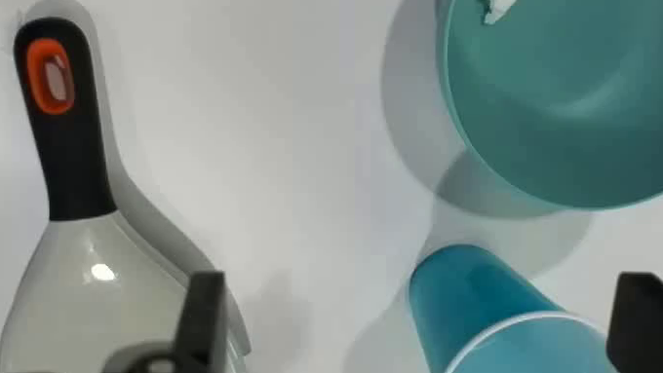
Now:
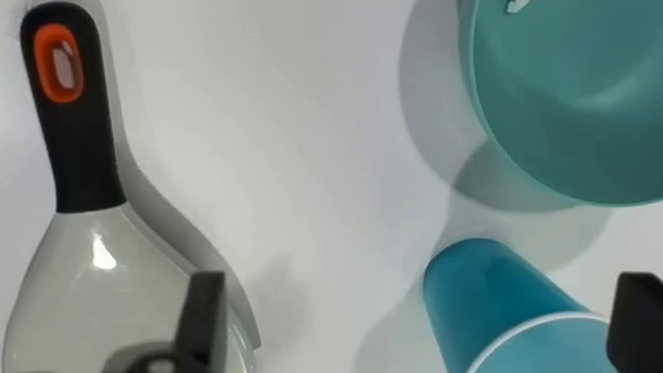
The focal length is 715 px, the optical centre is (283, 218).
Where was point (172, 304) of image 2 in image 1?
[167, 309]
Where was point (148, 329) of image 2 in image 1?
[144, 333]
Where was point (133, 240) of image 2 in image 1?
[124, 247]
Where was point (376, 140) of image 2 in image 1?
[360, 149]
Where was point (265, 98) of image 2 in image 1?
[251, 110]
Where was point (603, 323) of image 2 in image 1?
[585, 323]
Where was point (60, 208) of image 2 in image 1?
[53, 217]
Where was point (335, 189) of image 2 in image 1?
[322, 197]
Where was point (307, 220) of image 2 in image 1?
[295, 228]
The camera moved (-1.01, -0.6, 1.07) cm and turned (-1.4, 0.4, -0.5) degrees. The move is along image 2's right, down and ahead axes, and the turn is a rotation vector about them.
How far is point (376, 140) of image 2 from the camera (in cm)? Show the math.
In image 1: (360, 149)
Lens distortion: small
Corrected for the turn = (360, 149) rotated by (1.4, -0.4, 0.5) degrees = (356, 132)
Disparity in x = 356 - 376 = -20 px
Pixels from centre = 356 - 283 = 73 px
Depth = (focal length · move right - pixels from centre · move ahead) / disparity = (715 · (-1.01) - 73 · 1.07) / (-20) = (-722.15 - 78.11) / (-20) = -800.26 / (-20) = 40.0 cm
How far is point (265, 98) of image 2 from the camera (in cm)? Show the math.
In image 1: (251, 110)
Lens distortion: small
Corrected for the turn = (251, 110) rotated by (1.4, -0.4, 0.5) degrees = (247, 92)
Disparity in x = 247 - 265 = -18 px
Pixels from centre = 247 - 283 = -36 px
Depth = (focal length · move right - pixels from centre · move ahead) / disparity = (715 · (-1.01) - (-36) · 1.07) / (-18) = (-722.15 - (-38.52)) / (-18) = -683.63 / (-18) = 38.0 cm
